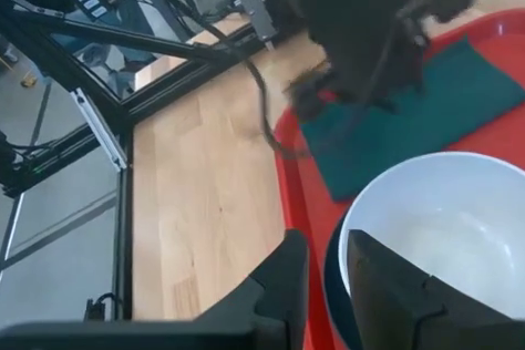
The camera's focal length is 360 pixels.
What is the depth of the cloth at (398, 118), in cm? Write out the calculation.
Physical size ≈ 22.8 cm
Endpoints: (316, 163), (495, 67)
Size in pixels = √((495 − 316)² + (163 − 67)²) = 203 px
Distance = focal length × physical size / size in pixels = 360 × 22.8 / 203 = 40.4 cm
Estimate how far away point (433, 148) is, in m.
0.377
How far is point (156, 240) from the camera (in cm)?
48.0
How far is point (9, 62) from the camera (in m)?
3.981
